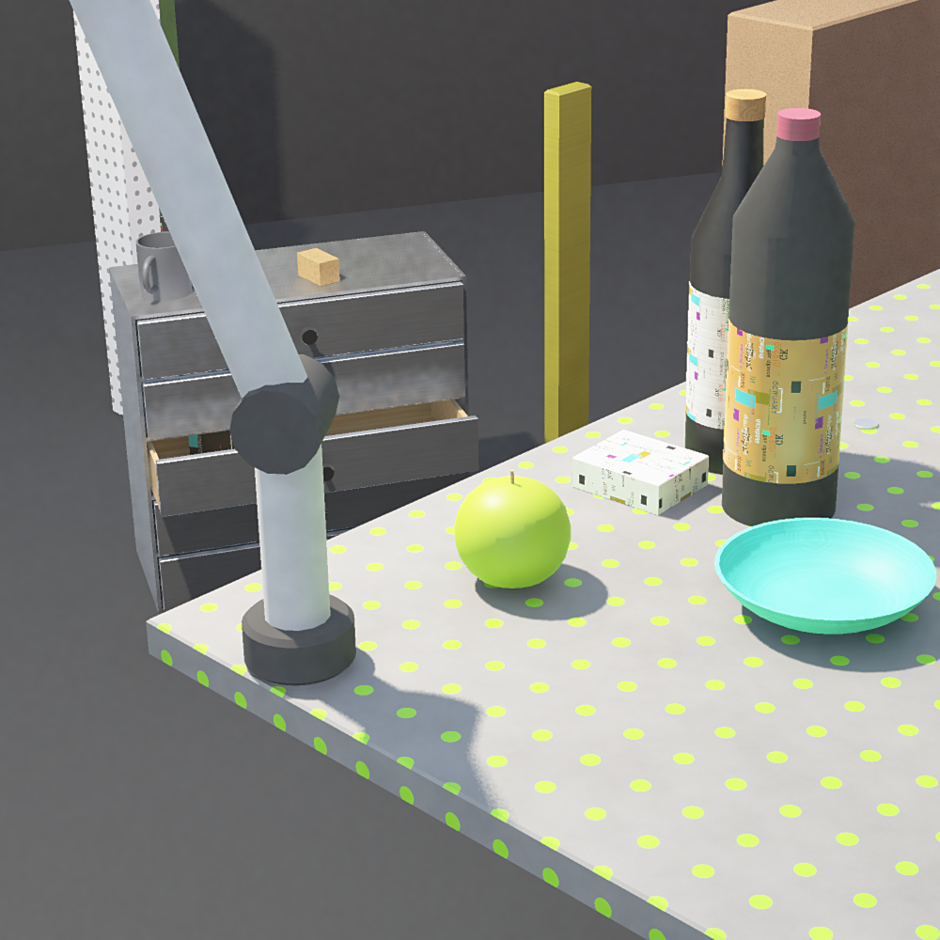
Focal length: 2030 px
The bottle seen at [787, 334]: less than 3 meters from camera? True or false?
True
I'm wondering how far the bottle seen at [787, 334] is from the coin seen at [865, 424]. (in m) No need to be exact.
0.3
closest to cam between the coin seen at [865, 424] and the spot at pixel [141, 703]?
coin seen at [865, 424]
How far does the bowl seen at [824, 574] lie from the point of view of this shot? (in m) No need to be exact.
1.5
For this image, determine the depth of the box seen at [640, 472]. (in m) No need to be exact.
1.6
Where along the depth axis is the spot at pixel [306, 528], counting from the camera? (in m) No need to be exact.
1.3
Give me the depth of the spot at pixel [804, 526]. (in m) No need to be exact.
1.5
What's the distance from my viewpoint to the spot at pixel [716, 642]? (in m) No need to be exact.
1.4
